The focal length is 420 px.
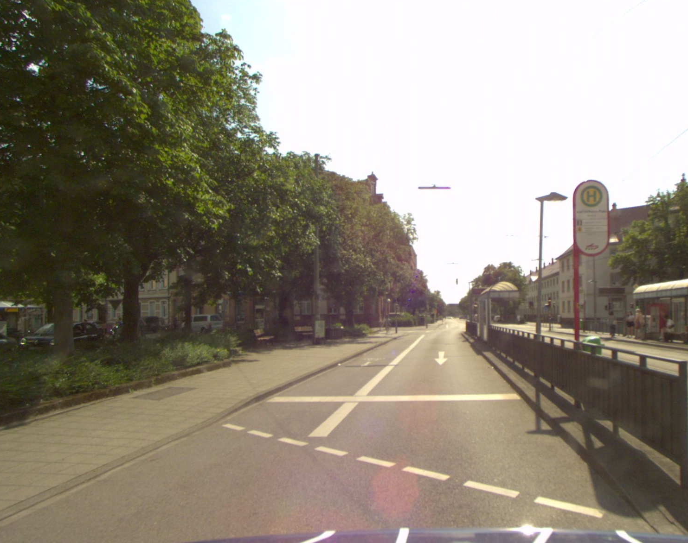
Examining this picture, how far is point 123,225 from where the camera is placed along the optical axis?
14.4 meters

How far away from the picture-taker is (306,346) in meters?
21.9

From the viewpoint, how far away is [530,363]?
28.6ft

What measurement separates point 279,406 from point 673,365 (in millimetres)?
11970

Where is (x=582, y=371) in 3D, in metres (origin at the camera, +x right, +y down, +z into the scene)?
(3.27, 1.36, 5.24)

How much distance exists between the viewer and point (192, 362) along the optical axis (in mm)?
11334

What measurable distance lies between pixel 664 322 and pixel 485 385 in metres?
16.5

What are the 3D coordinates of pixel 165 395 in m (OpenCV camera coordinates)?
(-3.63, 2.62, 9.24)

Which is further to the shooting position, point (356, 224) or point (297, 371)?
point (356, 224)

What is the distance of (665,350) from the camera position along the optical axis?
52.9 feet

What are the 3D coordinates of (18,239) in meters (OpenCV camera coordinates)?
(-6.50, -0.57, 9.86)

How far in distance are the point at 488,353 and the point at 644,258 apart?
36010 mm

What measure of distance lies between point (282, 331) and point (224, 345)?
391 inches

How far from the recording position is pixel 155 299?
196ft

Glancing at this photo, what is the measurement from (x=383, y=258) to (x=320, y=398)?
23.0 m

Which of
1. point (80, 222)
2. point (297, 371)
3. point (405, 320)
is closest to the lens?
point (297, 371)

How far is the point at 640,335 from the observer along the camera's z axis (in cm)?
2040

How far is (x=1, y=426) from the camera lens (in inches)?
256

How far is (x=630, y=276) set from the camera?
1637 inches

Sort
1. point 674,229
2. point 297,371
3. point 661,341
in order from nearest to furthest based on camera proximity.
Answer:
1. point 297,371
2. point 661,341
3. point 674,229

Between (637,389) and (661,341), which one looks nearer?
(637,389)

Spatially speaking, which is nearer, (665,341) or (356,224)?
(665,341)

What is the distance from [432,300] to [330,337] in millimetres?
43327
